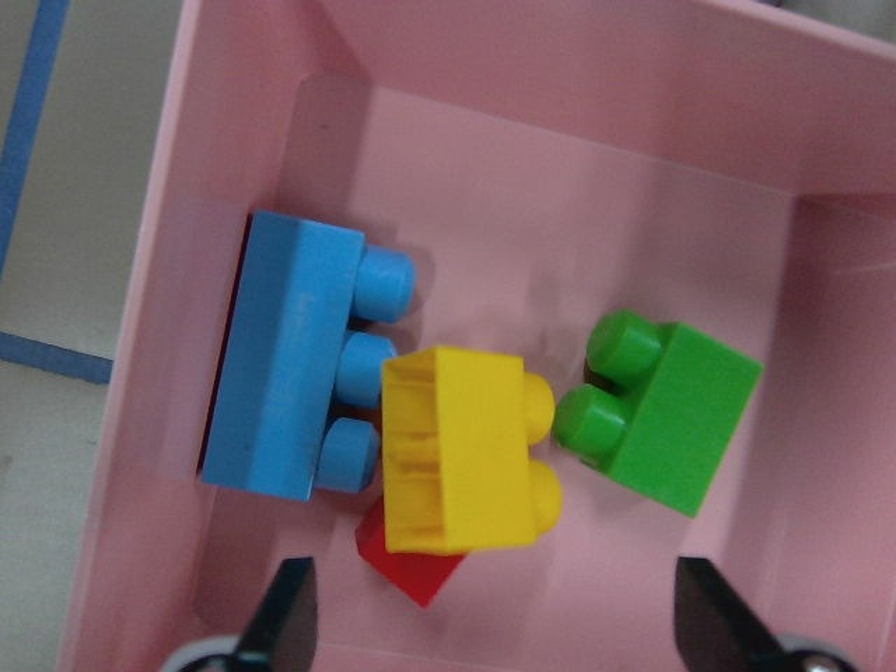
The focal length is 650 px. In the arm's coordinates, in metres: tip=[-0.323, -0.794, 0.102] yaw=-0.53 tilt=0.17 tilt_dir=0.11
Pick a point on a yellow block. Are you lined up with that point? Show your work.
Yellow block: pixel (462, 448)
Where the gripper would land: (488, 547)
Gap right in the picture ≈ -0.006 m
Gap up in the picture ≈ 0.026 m
Picture right, in the arm's axes = (cos(yaw), sin(yaw)) = (cos(-0.53), sin(-0.53)) = (0.863, -0.506)
Picture up, in the arm's axes = (-sin(yaw), cos(yaw)) = (0.506, 0.863)
Move = gap right * picture right + gap up * picture up = -0.006 * (0.863, -0.506) + 0.026 * (0.506, 0.863) = (0.008, 0.025) m
Goal = tip + move = (-0.323, -0.794) + (0.008, 0.025) = (-0.315, -0.769) m
Length of the move = sqrt(0.008^2 + 0.025^2) = 0.026 m
Lined up (within 0.02 m)? 0.026 >= 0.02, so no
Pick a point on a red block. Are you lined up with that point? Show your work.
Red block: pixel (413, 567)
Where the gripper would land: (488, 547)
Gap right in the picture ≈ -0.018 m
Gap up in the picture ≈ -0.025 m
Picture right, in the arm's axes = (cos(yaw), sin(yaw)) = (cos(-0.53), sin(-0.53)) = (0.863, -0.506)
Picture up, in the arm's axes = (-sin(yaw), cos(yaw)) = (0.506, 0.863)
Move = gap right * picture right + gap up * picture up = -0.018 * (0.863, -0.506) + (-0.025) * (0.506, 0.863) = (-0.028, -0.012) m
Goal = tip + move = (-0.323, -0.794) + (-0.028, -0.012) = (-0.351, -0.806) m
Length of the move = sqrt((-0.028)^2 + (-0.012)^2) = 0.030 m
Lined up (within 0.02 m)? 0.030 >= 0.02, so no
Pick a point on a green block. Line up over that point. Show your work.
Green block: pixel (672, 412)
Where the gripper would land: (488, 547)
Gap right in the picture ≈ 0.078 m
Gap up in the picture ≈ 0.029 m
Picture right, in the arm's axes = (cos(yaw), sin(yaw)) = (cos(-0.53), sin(-0.53)) = (0.863, -0.506)
Picture up, in the arm's axes = (-sin(yaw), cos(yaw)) = (0.506, 0.863)
Move = gap right * picture right + gap up * picture up = 0.078 * (0.863, -0.506) + 0.029 * (0.506, 0.863) = (0.082, -0.014) m
Goal = tip + move = (-0.323, -0.794) + (0.082, -0.014) = (-0.241, -0.808) m
Length of the move = sqrt(0.082^2 + (-0.014)^2) = 0.083 m
Lined up before the move (within 0.02 m)? 0.083 >= 0.02, so no
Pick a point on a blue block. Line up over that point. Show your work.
Blue block: pixel (296, 370)
Where the gripper would land: (488, 547)
Gap right in the picture ≈ -0.056 m
Gap up in the picture ≈ 0.047 m
Picture right, in the arm's axes = (cos(yaw), sin(yaw)) = (cos(-0.53), sin(-0.53)) = (0.863, -0.506)
Picture up, in the arm's axes = (-sin(yaw), cos(yaw)) = (0.506, 0.863)
Move = gap right * picture right + gap up * picture up = -0.056 * (0.863, -0.506) + 0.047 * (0.506, 0.863) = (-0.025, 0.069) m
Goal = tip + move = (-0.323, -0.794) + (-0.025, 0.069) = (-0.348, -0.725) m
Length of the move = sqrt((-0.025)^2 + 0.069^2) = 0.073 m
Lined up before the move (within 0.02 m)? 0.073 >= 0.02, so no
